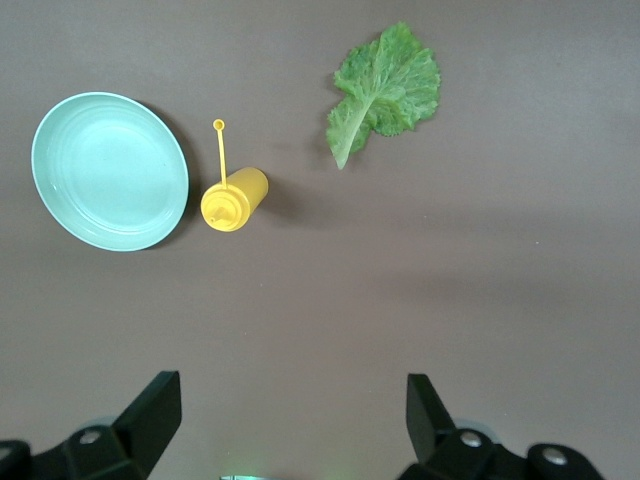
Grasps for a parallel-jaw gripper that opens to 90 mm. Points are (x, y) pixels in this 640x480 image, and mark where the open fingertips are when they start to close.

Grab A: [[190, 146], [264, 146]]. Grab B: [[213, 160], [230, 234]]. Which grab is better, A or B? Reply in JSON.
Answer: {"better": "B", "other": "off_balance"}

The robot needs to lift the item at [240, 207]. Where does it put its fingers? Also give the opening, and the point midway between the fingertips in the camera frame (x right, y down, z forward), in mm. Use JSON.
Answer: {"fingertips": [[190, 200], [265, 197]], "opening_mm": 75, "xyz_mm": [-94, -42, 382]}

